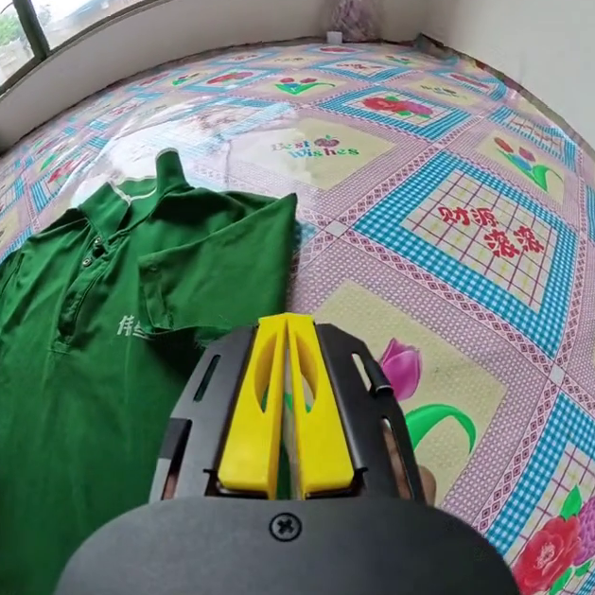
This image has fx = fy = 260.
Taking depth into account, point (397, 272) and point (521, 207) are 282 mm apart.
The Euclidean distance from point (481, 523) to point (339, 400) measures 229 mm.
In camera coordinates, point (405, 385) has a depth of 212 mm.
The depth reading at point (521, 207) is 323 mm.
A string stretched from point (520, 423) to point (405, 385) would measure 132 mm.
